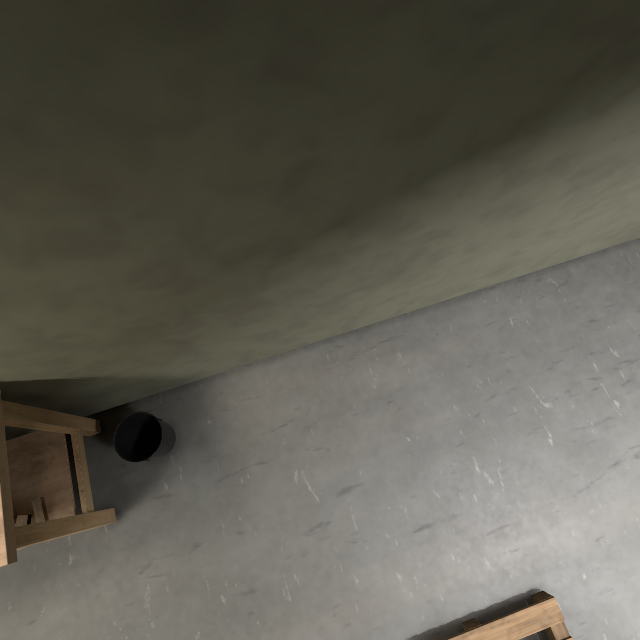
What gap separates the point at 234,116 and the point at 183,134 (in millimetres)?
105

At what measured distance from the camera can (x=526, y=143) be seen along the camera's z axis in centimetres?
129.1

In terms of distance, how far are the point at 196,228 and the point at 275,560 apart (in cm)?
179.1

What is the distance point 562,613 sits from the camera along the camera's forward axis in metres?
2.120

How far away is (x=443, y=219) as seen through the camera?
1.587 metres

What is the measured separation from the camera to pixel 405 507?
2275 mm

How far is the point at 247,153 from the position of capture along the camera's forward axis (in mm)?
958

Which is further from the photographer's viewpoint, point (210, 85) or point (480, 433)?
point (480, 433)

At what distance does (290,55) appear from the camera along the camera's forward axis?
2.525 ft

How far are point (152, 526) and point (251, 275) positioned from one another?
1.559 m

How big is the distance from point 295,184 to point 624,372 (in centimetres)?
234.3

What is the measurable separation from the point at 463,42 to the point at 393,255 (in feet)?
3.033

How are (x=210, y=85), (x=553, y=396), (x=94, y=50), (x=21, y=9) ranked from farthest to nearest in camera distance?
(x=553, y=396) → (x=210, y=85) → (x=94, y=50) → (x=21, y=9)

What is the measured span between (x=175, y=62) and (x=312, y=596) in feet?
7.518

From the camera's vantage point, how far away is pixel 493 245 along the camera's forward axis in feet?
6.612

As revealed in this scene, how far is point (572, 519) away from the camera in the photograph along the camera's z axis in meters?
2.250

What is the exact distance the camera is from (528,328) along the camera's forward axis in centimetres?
257.4

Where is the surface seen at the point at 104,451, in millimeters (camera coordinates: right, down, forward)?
(-1166, 711, 2376)

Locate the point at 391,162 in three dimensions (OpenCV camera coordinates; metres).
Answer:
(0.189, -0.416, 1.161)

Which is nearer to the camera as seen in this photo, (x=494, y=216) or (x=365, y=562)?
(x=494, y=216)

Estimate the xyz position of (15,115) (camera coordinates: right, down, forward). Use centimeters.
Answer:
(-49.1, -33.0, 70.9)

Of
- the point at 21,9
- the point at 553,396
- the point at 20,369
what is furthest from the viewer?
the point at 553,396

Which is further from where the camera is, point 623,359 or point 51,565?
point 623,359
